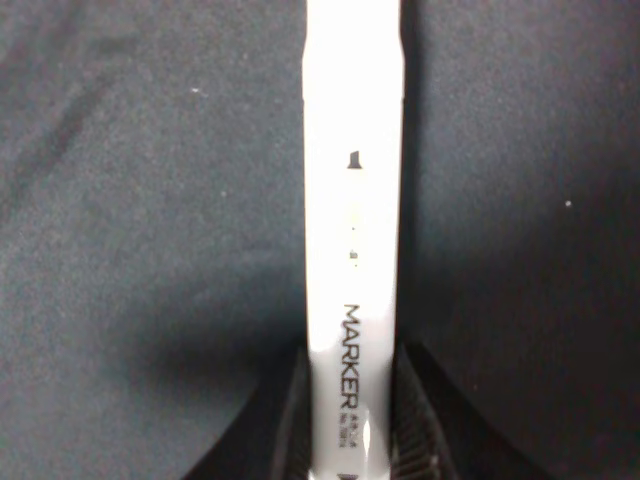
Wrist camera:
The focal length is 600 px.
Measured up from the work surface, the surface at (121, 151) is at 0.00m.
